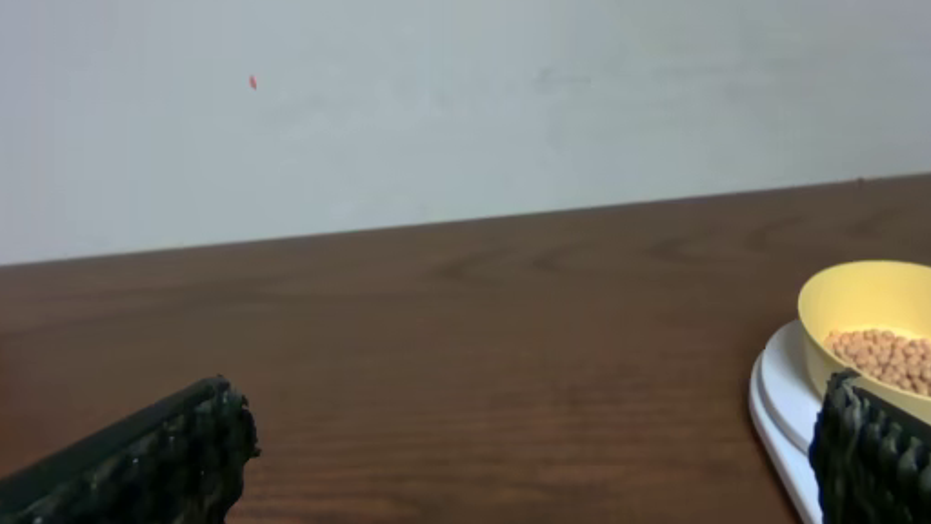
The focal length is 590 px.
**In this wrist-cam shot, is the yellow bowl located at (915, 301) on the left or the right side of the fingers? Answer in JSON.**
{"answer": "right"}

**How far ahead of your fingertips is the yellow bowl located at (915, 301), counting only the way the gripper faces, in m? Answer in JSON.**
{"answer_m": 0.225}

